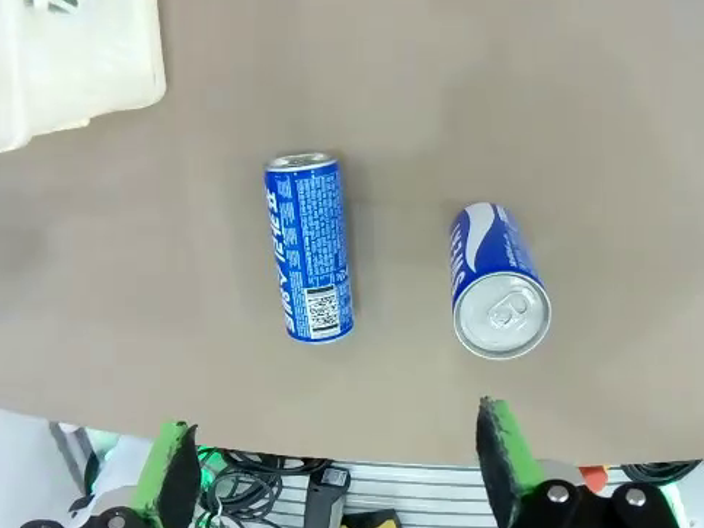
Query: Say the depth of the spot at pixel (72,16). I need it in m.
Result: roughly 0.250 meters
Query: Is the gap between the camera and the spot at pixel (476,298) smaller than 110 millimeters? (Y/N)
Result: N
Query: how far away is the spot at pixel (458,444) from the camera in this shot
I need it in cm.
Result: roughly 46.4 centimeters
